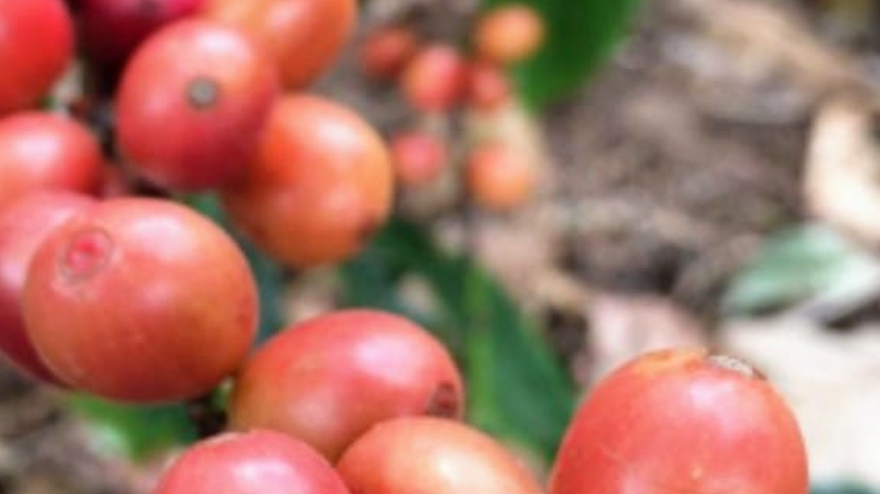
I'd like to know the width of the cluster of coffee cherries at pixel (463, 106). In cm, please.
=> 4 centimeters
